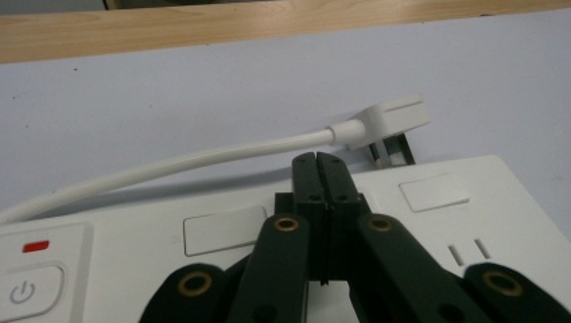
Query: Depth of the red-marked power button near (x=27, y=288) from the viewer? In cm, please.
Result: 8.3 cm.
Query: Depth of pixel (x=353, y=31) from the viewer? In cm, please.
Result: 24.8 cm.
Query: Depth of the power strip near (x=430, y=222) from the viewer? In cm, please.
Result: 11.7 cm.
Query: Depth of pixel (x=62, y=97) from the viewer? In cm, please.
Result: 16.3 cm.
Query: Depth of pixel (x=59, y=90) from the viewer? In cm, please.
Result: 16.5 cm.
